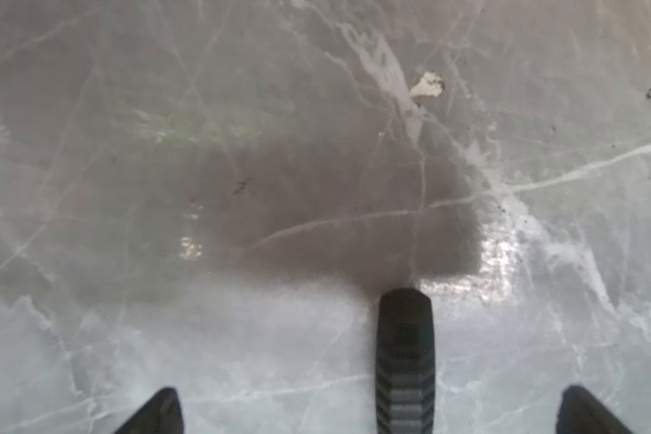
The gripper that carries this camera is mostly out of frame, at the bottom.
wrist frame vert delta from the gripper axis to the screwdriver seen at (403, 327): up by 0.3 cm
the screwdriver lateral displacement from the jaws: right by 0.6 cm
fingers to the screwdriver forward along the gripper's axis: 2.0 cm
